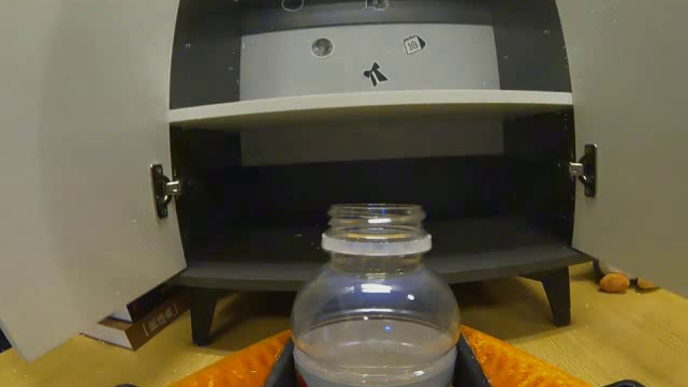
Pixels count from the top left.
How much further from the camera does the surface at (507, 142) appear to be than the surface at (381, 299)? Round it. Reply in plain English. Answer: The surface at (507, 142) sits 18 inches further back.
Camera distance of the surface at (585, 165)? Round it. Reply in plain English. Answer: Looks like 12 inches.
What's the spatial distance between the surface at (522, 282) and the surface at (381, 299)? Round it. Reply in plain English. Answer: 21 inches or so.
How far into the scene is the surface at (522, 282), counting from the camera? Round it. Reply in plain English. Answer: Estimated at 20 inches.
